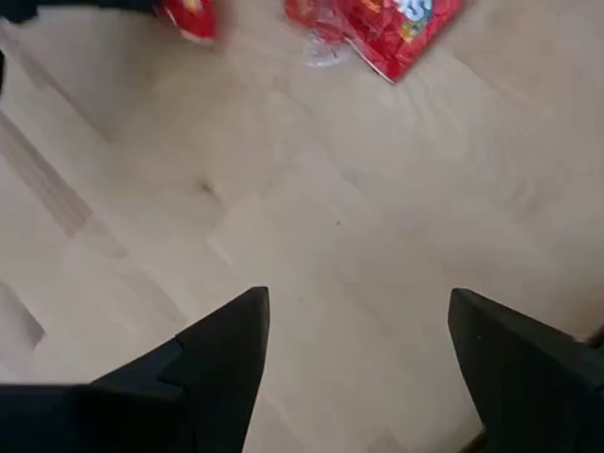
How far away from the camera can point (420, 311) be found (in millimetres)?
238

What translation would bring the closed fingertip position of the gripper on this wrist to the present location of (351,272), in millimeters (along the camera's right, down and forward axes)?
(15, 9, 141)

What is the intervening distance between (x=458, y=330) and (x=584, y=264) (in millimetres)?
165

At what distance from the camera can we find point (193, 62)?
0.902 feet

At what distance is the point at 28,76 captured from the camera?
0.309 meters

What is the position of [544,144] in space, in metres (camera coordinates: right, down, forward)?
(0.135, -0.046, 0.221)

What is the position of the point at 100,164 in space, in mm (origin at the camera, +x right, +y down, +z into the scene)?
(-142, -44, 294)

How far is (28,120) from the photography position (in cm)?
30.9

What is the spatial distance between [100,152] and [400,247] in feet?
0.714

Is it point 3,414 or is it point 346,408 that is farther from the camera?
point 346,408

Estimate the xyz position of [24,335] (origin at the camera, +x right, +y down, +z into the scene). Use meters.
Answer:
(-0.207, 0.082, 0.313)

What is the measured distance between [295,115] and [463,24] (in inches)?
4.38

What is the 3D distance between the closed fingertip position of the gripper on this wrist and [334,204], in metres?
0.147

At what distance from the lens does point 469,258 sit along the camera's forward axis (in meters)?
0.231

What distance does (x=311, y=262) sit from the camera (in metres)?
0.256

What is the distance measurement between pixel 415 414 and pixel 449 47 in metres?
0.217

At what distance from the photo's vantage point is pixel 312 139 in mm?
255

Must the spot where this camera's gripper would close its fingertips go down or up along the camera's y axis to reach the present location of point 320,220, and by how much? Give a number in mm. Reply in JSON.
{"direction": "up", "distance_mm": 23}

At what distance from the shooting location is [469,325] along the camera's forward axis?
91 millimetres

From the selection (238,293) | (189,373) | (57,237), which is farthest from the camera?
(57,237)

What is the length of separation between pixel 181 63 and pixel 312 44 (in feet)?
0.296

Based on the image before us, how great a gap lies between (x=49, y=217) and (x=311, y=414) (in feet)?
0.764

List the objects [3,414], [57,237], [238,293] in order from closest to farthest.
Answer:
[3,414] → [238,293] → [57,237]

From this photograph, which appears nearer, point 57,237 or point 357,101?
point 357,101

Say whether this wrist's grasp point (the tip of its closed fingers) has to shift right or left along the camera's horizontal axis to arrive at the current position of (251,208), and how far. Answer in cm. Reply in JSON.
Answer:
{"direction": "left", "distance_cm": 4.8}

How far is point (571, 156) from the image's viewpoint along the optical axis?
0.217m

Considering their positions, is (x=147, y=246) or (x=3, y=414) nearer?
(x=3, y=414)
